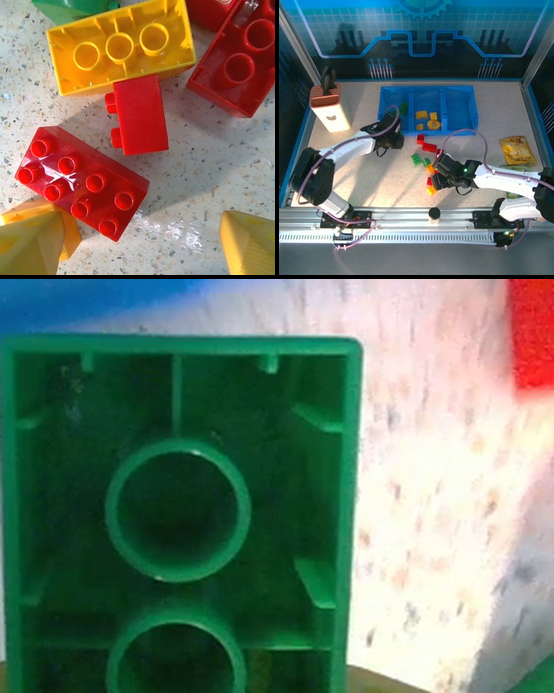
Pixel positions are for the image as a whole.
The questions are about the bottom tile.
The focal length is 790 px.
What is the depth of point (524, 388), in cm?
16.5
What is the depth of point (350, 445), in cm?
7.3
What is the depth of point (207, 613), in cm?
7.7
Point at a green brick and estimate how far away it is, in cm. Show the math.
Pixel: (174, 685)
Edge pixels: (7, 621), (344, 621)
Span in the image = 344 − 7 = 337 px
True span ≈ 3.2 cm
Distance from the camera = focal length × true span ÷ span in the image = 790 × 3.2 ÷ 337 = 7.5 cm
